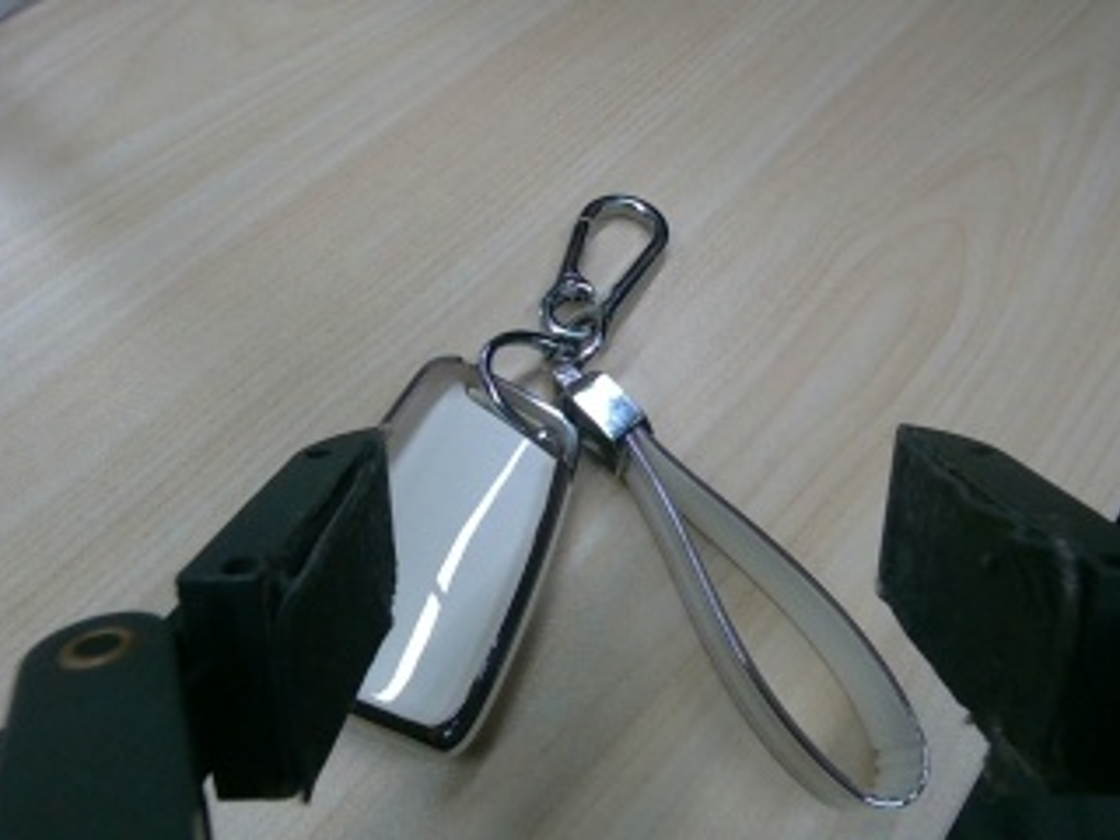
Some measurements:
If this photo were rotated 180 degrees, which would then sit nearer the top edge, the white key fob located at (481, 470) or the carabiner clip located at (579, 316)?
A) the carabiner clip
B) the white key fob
B) the white key fob
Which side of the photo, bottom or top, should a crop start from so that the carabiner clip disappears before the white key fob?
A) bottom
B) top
B) top
